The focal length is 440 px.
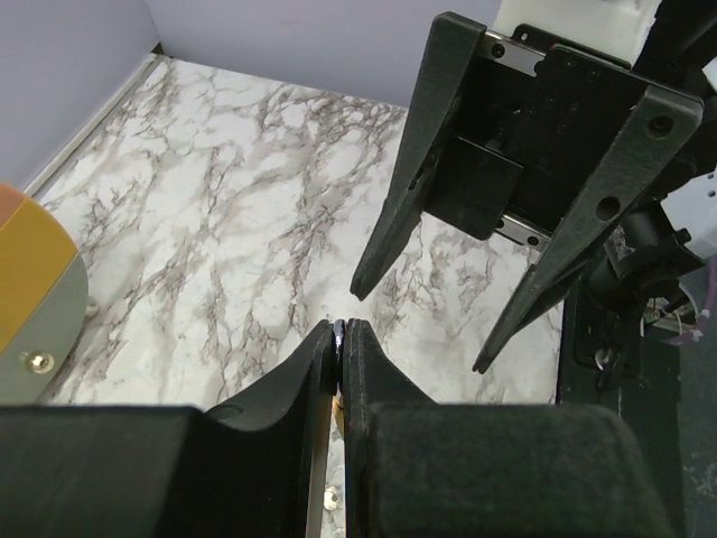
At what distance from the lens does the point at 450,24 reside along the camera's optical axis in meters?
0.174

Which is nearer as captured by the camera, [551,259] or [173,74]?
[551,259]

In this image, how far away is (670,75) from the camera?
22.8cm

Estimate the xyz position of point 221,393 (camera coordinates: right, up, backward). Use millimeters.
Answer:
(-151, -127, -468)

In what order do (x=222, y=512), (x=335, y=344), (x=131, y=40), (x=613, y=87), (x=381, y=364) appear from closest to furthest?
1. (x=222, y=512)
2. (x=381, y=364)
3. (x=335, y=344)
4. (x=613, y=87)
5. (x=131, y=40)

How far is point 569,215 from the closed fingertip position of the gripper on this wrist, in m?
0.101

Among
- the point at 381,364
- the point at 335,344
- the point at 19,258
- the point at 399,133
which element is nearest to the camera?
the point at 381,364

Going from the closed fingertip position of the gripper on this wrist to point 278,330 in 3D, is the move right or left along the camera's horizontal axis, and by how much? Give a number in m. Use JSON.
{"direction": "left", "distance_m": 0.090}

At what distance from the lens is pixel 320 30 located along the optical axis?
2.243ft

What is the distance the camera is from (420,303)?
526 millimetres

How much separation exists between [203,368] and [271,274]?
13.6 cm

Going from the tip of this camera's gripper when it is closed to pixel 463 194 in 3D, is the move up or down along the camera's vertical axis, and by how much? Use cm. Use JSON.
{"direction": "up", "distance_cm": 6.0}

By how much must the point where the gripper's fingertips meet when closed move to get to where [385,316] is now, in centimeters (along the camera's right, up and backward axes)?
(3.5, -3.0, -36.8)

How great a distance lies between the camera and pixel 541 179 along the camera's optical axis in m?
0.204

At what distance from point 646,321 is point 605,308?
0.186ft

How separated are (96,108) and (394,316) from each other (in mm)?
587

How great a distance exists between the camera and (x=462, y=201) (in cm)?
23.0

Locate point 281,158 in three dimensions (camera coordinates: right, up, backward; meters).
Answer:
(-0.118, 0.170, -0.642)

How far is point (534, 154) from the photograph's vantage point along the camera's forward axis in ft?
0.651

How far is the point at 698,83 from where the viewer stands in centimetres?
23.6

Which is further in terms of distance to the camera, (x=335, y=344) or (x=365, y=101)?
(x=365, y=101)

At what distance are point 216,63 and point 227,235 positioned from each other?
1.362 ft

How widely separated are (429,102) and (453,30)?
28mm

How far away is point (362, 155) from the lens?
648mm

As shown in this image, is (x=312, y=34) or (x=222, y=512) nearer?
(x=222, y=512)

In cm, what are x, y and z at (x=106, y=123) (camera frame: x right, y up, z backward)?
(-39.8, 23.5, -67.7)

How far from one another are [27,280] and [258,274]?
0.755ft
